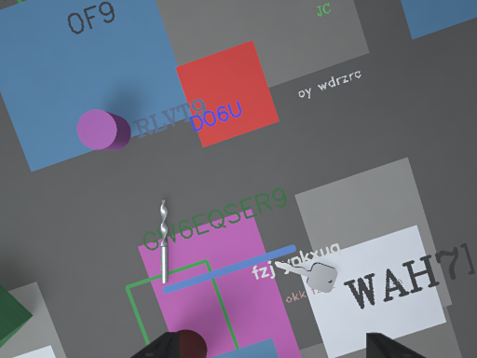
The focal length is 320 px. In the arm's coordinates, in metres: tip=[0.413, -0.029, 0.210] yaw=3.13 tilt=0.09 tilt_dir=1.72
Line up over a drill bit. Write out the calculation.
Drill bit: at (164, 244)
Where the gripper would land: (253, 235)
Gap right in the image: about -0.080 m
Gap up in the image: about -0.006 m
Image right, in the arm's axes = (cos(yaw), sin(yaw)) = (cos(3.13), sin(3.13)) = (-1.000, 0.012)
Image up, in the arm's axes = (-sin(yaw), cos(yaw)) = (-0.012, -1.000)
Move = gap right * image right + gap up * image up = -0.080 * (-1.000, 0.012) + (-0.006) * (-0.012, -1.000) = (0.080, 0.005) m
New position = tip + move = (0.413, -0.029) + (0.080, 0.005) = (0.493, -0.024) m
Distance to move = sqrt(0.080^2 + 0.005^2) = 0.080 m
Lined up already (within 0.02 m)? 0.080 >= 0.02, so no
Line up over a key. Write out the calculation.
Key: at (314, 275)
Where the gripper would land: (253, 235)
Gap right in the image: about 0.053 m
Gap up in the image: about -0.035 m
Image right, in the arm's axes = (cos(yaw), sin(yaw)) = (cos(3.13), sin(3.13)) = (-1.000, 0.012)
Image up, in the arm's axes = (-sin(yaw), cos(yaw)) = (-0.012, -1.000)
Move = gap right * image right + gap up * image up = 0.053 * (-1.000, 0.012) + (-0.035) * (-0.012, -1.000) = (-0.053, 0.036) m
New position = tip + move = (0.413, -0.029) + (-0.053, 0.036) = (0.360, 0.007) m
Distance to move = sqrt((-0.053)^2 + 0.036^2) = 0.064 m
Lined up already (within 0.02 m)? 0.064 >= 0.02, so no
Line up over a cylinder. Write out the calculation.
Cylinder: at (103, 130)
Where the gripper would land: (253, 235)
Gap right in the image: about -0.117 m
Gap up in the image: about 0.092 m
Image right, in the arm's axes = (cos(yaw), sin(yaw)) = (cos(3.13), sin(3.13)) = (-1.000, 0.012)
Image up, in the arm's axes = (-sin(yaw), cos(yaw)) = (-0.012, -1.000)
Move = gap right * image right + gap up * image up = -0.117 * (-1.000, 0.012) + 0.092 * (-0.012, -1.000) = (0.116, -0.093) m
New position = tip + move = (0.413, -0.029) + (0.116, -0.093) = (0.529, -0.122) m
Distance to move = sqrt(0.116^2 + (-0.093)^2) = 0.149 m
Lined up already (within 0.02 m)? 0.149 >= 0.02, so no
